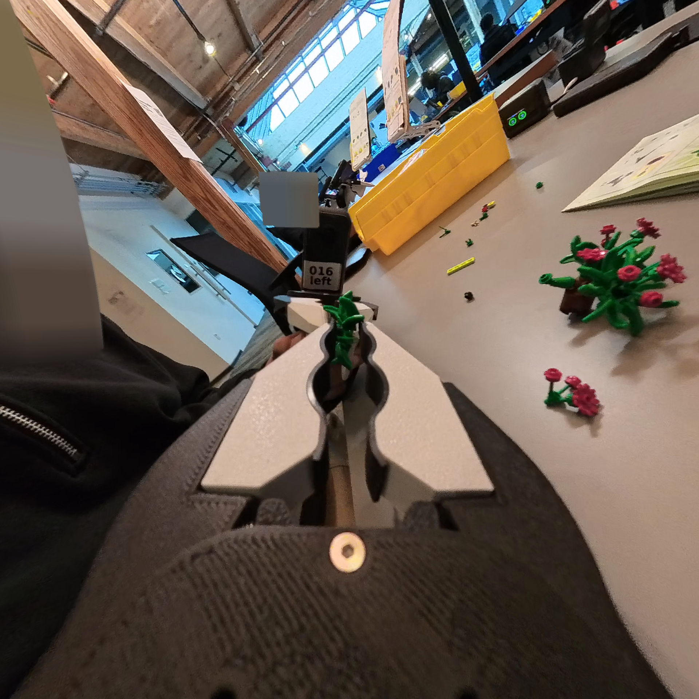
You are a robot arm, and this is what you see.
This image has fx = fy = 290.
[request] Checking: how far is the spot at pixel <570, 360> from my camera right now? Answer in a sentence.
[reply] It's about 0.17m away.
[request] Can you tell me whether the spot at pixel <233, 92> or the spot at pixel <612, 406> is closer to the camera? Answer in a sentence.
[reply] The spot at pixel <612, 406> is closer.
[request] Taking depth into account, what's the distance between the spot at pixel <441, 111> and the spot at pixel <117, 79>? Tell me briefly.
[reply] approx 3.41m
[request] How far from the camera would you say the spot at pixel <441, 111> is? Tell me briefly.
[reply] Approximately 3.54m.
